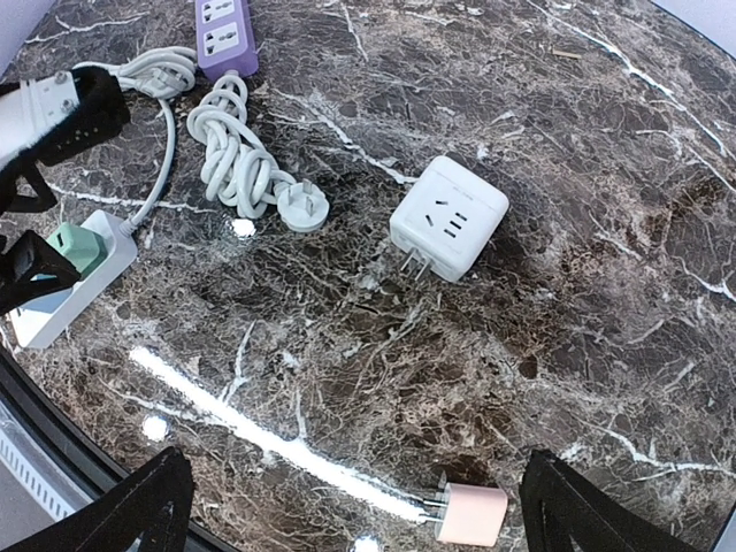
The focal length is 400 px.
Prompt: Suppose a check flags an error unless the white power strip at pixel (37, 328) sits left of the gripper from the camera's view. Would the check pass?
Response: yes

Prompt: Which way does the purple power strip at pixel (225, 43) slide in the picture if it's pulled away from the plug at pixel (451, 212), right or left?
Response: left

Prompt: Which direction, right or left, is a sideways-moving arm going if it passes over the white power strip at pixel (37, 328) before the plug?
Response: right

